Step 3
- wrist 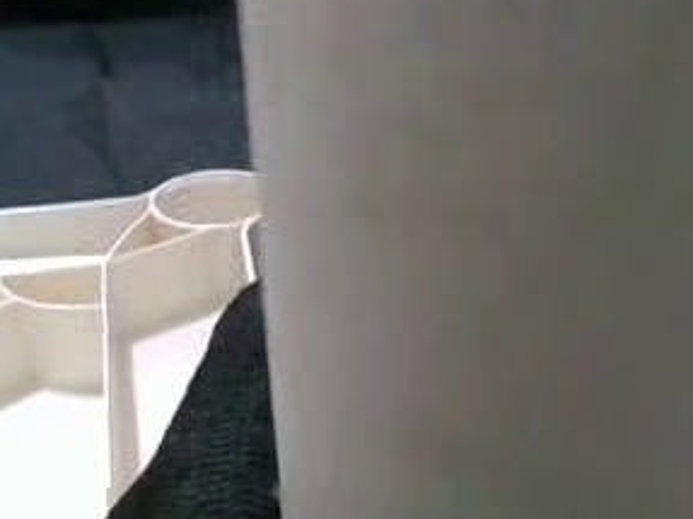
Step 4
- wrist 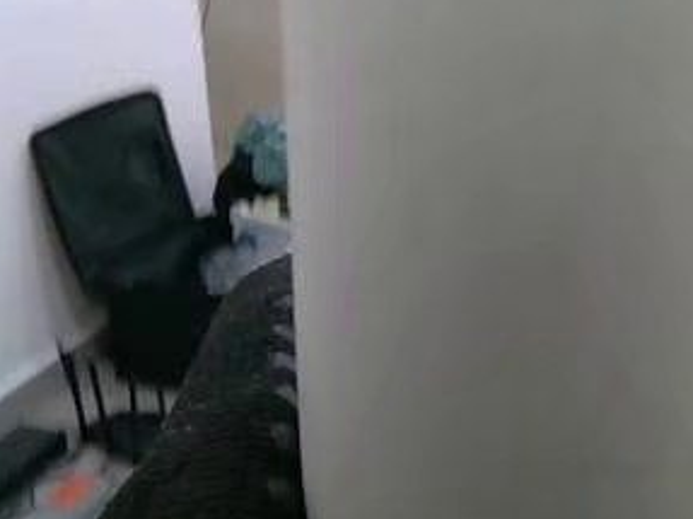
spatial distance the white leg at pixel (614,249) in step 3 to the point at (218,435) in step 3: 3.1 centimetres
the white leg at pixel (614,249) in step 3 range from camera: 5.4 centimetres
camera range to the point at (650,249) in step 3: 5.3 centimetres
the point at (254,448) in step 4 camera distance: 6.4 centimetres
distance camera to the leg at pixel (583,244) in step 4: 5.4 centimetres
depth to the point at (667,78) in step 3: 5.1 centimetres
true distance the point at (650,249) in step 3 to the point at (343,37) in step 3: 2.1 centimetres
